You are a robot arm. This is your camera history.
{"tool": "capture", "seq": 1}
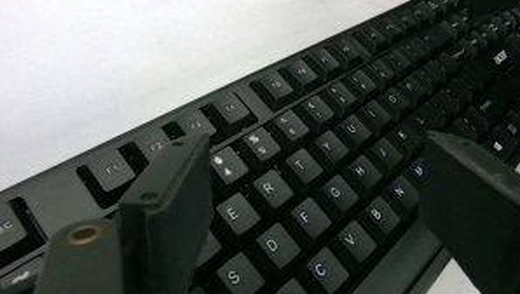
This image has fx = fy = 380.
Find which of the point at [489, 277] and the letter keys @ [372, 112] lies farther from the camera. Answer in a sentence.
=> For the point at [489, 277] versus the letter keys @ [372, 112], the deeper object is the letter keys @ [372, 112].
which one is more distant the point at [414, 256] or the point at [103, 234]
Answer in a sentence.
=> Comparing the point at [414, 256] with the point at [103, 234], the object at greater depth is the point at [414, 256].
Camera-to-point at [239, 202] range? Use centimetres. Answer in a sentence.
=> Judging by eye, the point at [239, 202] is 15.1 cm from the camera.
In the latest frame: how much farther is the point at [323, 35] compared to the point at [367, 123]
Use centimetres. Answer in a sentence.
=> Compared with the point at [367, 123], the point at [323, 35] is farther from the lens by 6.3 cm.
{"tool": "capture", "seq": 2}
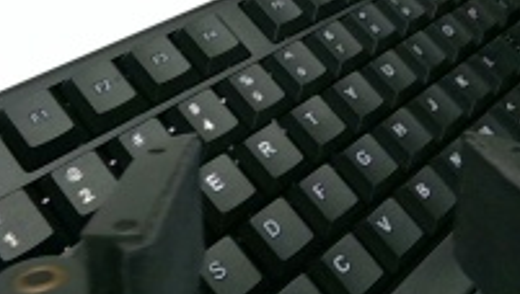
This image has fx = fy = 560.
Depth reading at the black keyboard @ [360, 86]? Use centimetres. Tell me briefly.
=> The black keyboard @ [360, 86] is at a depth of 18.1 cm.
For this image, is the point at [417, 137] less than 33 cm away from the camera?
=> Yes
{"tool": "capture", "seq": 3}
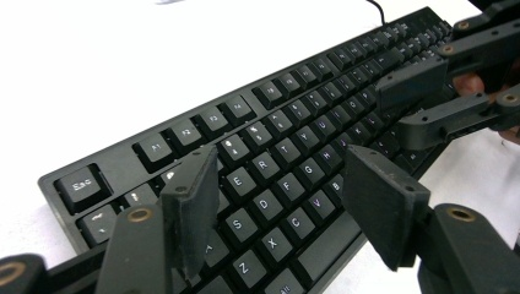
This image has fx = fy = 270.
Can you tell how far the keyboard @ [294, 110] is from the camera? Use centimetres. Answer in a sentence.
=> The estimated depth of the keyboard @ [294, 110] from the camera is 18.4 cm.
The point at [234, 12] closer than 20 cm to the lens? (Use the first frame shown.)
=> No
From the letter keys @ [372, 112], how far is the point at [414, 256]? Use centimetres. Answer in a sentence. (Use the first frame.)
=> A string stretched from the letter keys @ [372, 112] to the point at [414, 256] would measure 7.5 cm.
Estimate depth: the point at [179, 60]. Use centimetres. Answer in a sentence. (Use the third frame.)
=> In camera coordinates, the point at [179, 60] has a depth of 20.3 cm.
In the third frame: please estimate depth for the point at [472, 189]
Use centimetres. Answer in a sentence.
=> Judging by eye, the point at [472, 189] is 23.3 cm from the camera.
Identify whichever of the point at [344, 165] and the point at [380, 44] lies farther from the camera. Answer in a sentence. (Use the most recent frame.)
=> Ranking the point at [344, 165] and the point at [380, 44] by depth, the farther comes out as the point at [380, 44].
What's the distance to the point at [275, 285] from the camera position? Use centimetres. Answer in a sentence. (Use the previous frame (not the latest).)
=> The point at [275, 285] appears at a camera distance of 14.7 cm.
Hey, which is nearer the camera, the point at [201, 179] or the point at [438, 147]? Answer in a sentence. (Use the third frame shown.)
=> For the point at [201, 179] versus the point at [438, 147], closer to the camera is the point at [201, 179].
